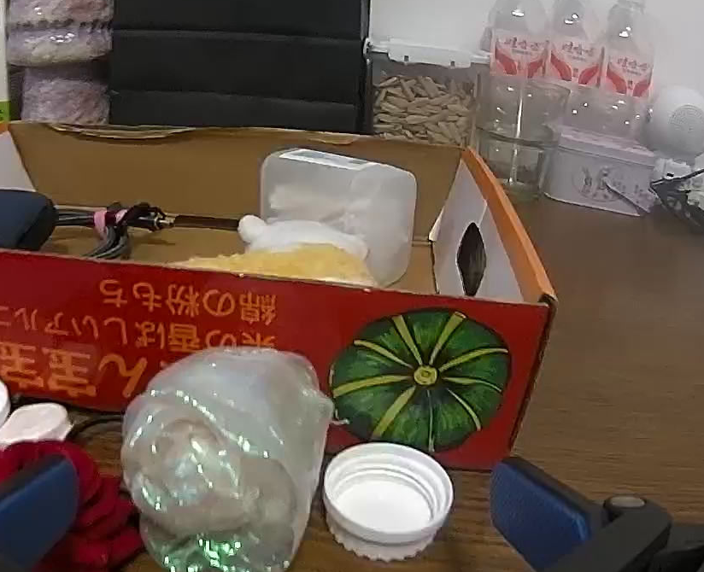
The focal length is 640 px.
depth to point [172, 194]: 425 mm.
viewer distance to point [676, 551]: 78 mm.
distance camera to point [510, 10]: 615 mm.
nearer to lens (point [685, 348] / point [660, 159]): Point [685, 348].
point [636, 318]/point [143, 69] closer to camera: Point [636, 318].
